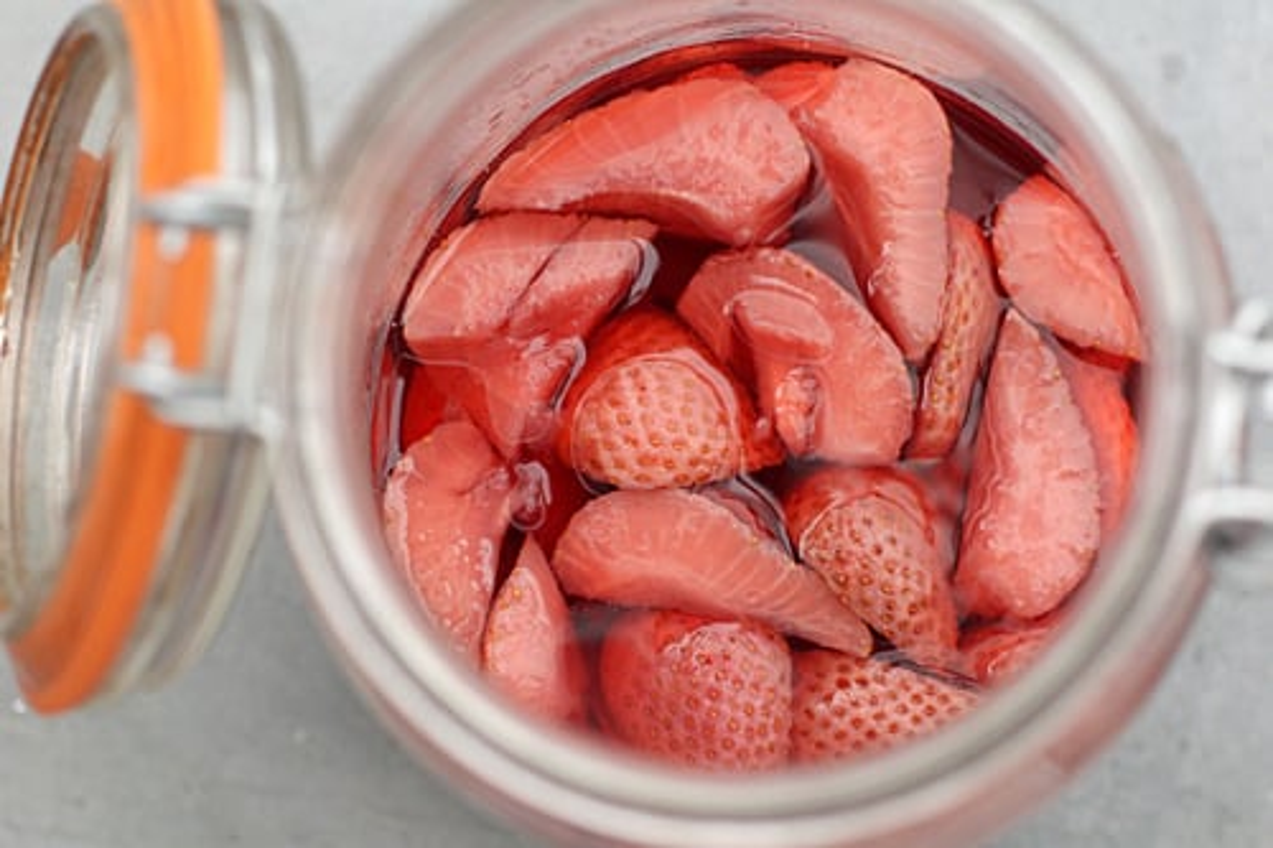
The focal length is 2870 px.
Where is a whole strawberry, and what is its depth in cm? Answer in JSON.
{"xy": [658, 411], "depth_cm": 31.3}
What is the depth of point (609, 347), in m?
0.32
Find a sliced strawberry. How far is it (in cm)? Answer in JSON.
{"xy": [668, 161], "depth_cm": 31.3}
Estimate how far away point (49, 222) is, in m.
0.34
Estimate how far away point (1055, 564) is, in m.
0.31
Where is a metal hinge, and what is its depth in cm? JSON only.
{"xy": [248, 317], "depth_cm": 28.0}
